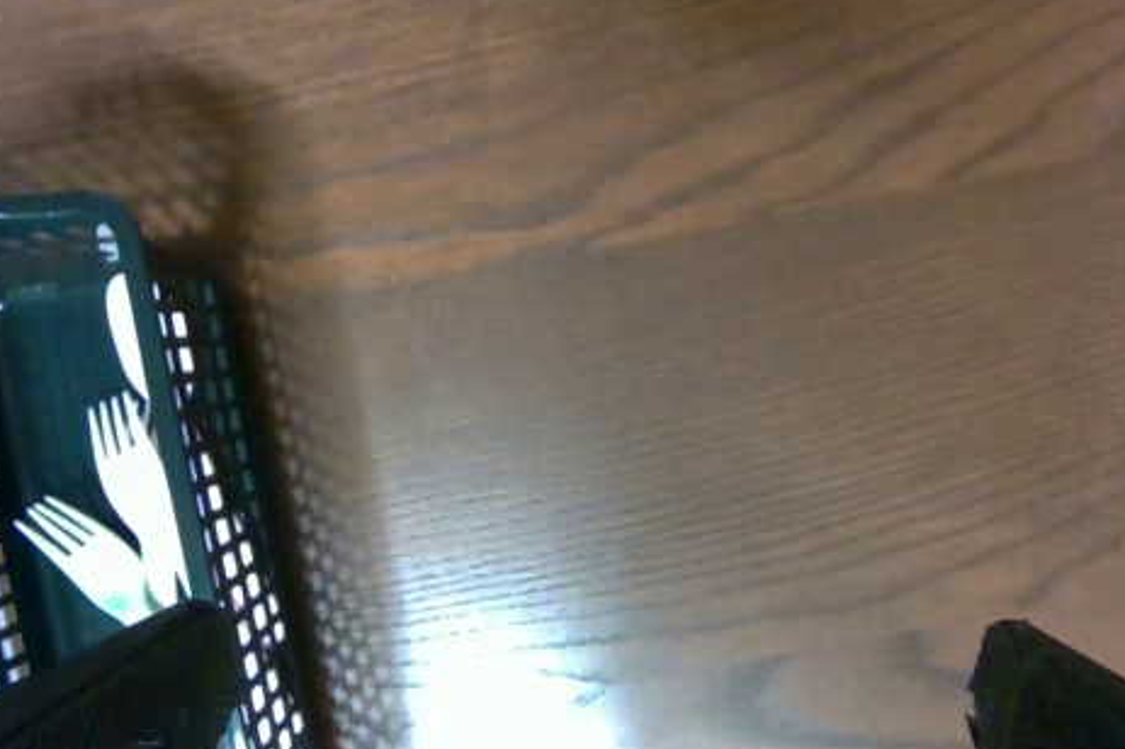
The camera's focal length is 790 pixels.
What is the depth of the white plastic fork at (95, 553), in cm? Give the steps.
Real size ≈ 2.5 cm
Endpoints: (71, 578), (114, 535)
Apparent size = √((114 - 71)² + (578 - 535)²) = 61 px
Distance = focal length × real size / apparent size = 790 × 2.5 / 61 = 32.4 cm
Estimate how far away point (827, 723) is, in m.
0.330
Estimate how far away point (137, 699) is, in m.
0.078
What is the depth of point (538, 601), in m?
0.328
